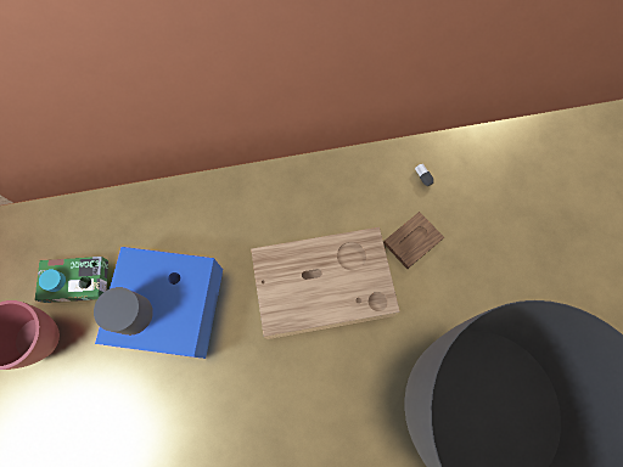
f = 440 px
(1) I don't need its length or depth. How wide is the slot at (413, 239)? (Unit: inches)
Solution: 0.7in
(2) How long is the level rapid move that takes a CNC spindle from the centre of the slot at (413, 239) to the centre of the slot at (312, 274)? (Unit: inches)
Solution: 6.0in
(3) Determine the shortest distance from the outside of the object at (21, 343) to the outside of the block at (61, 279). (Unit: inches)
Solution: 0.5in
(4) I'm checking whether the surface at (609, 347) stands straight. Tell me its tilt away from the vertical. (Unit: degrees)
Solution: 2 deg
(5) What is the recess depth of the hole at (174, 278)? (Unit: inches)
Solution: 1.1in
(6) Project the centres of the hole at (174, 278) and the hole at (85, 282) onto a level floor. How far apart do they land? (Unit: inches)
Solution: 5.1in
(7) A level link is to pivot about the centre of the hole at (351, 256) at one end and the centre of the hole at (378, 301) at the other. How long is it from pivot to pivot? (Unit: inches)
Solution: 2.6in
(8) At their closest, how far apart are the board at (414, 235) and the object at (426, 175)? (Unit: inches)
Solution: 1.7in
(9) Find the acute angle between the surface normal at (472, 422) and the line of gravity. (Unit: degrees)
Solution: 0 deg
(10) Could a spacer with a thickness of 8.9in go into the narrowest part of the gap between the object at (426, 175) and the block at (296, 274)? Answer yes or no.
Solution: no
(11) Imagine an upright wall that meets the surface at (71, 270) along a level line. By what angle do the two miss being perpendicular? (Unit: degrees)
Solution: 1 deg
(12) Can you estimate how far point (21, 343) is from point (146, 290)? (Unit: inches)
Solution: 7.6in
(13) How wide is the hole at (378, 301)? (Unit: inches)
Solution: 1.0in
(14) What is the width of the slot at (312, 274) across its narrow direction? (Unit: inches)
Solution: 0.4in
